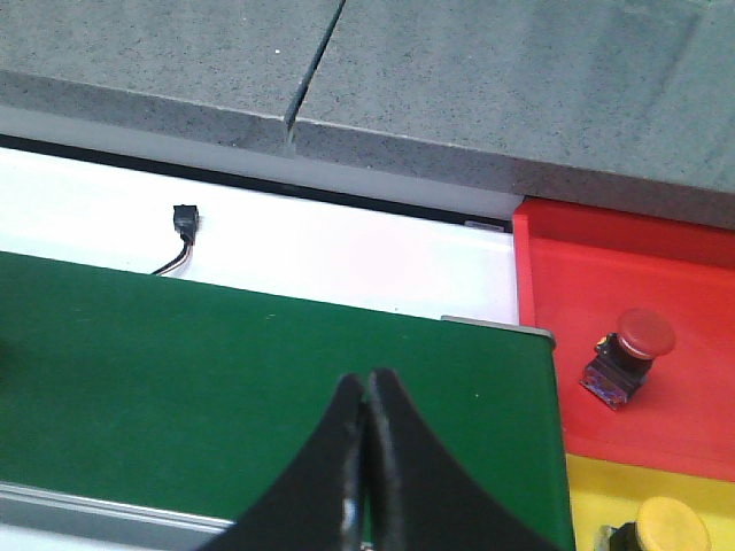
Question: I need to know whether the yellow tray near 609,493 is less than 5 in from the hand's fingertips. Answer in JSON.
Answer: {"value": false}

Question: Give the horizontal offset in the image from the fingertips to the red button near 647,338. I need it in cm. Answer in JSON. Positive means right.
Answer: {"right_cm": 18.5}

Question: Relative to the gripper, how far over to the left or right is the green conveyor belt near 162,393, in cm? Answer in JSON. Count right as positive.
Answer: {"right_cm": -12.2}

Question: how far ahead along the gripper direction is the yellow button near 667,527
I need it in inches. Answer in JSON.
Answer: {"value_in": 5.3}

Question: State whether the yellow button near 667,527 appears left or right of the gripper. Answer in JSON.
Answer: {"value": "right"}

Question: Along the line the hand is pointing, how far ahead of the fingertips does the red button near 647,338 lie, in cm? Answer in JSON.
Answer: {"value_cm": 24.3}

